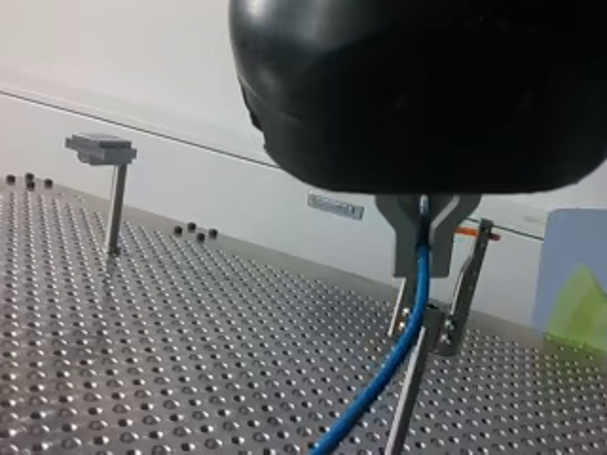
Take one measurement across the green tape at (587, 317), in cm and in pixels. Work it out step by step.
True size ≈ 7.3 cm
Opposite edges: (577, 342), (597, 281)
Size in pixels = √((597 - 577)² + (342 - 281)²) = 64 px
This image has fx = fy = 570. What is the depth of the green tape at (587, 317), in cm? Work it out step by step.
Distance from the camera = focal length × true size / size in pixels = 570 × 7.3 / 64 = 65.0 cm
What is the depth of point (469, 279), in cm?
25.0
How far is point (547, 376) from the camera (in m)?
0.533
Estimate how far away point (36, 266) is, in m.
0.503
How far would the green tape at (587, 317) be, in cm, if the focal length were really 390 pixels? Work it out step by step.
Distance from the camera = focal length × true size / size in pixels = 390 × 7.3 / 64 = 44.5 cm
